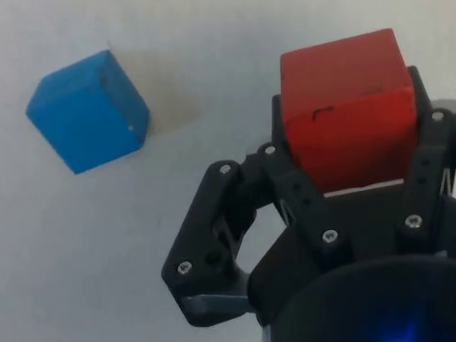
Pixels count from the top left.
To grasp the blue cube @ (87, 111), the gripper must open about 7 cm.
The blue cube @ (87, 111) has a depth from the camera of 33 cm.
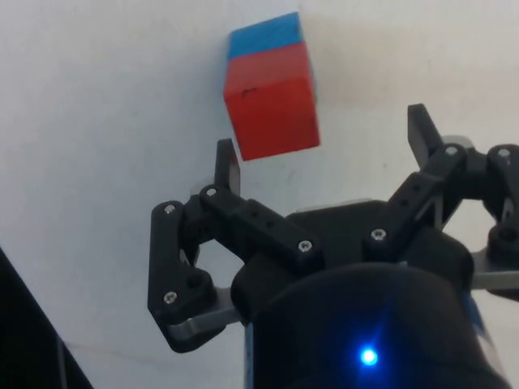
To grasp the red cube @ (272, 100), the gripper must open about 5 cm.
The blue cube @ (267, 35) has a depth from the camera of 33 cm.
